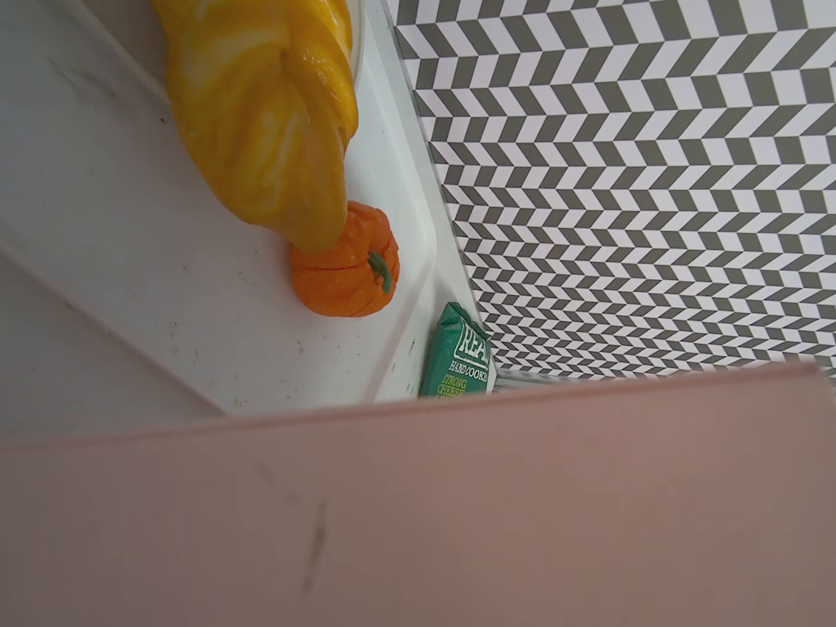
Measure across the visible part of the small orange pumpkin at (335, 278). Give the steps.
Physical size: about 7.4 cm
Endpoints: (303, 303), (392, 235)
Size in the image = sqrt((392 - 303)^2 + (303 - 235)^2) = 112 px
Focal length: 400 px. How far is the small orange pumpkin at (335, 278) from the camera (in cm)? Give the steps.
Depth = focal length * physical size / size in the image = 400 * 7.4 / 112 = 26.4 cm
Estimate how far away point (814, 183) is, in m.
0.360
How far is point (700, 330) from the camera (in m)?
0.558
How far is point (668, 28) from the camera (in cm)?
29.7
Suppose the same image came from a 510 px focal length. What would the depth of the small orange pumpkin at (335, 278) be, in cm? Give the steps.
Depth = focal length * physical size / size in the image = 510 * 7.4 / 112 = 33.7 cm
